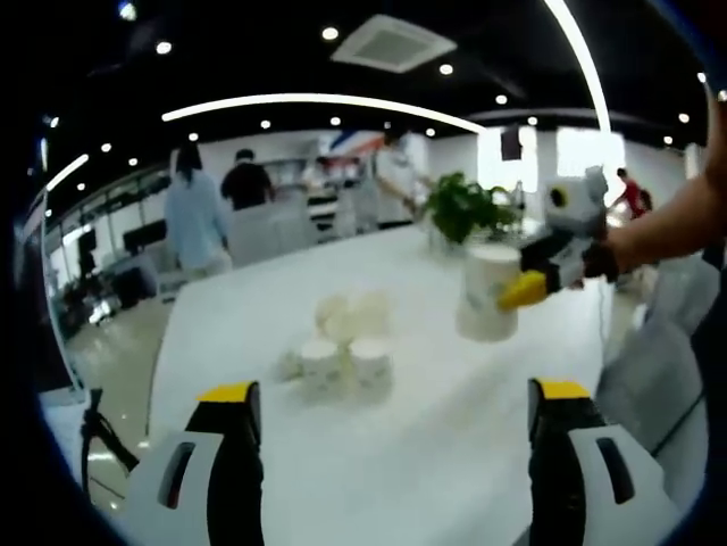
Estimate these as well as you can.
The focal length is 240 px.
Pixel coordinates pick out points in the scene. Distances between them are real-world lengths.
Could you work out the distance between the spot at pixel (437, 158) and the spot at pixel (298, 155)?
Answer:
About 3.69 metres.
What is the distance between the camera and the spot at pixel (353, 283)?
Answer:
About 0.71 metres.
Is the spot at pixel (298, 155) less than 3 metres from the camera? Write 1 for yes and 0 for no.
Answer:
0
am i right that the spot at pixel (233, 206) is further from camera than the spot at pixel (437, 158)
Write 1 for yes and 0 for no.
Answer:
0
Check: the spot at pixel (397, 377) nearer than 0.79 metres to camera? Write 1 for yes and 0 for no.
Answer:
1
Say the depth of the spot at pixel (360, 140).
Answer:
It's about 5.11 metres away.
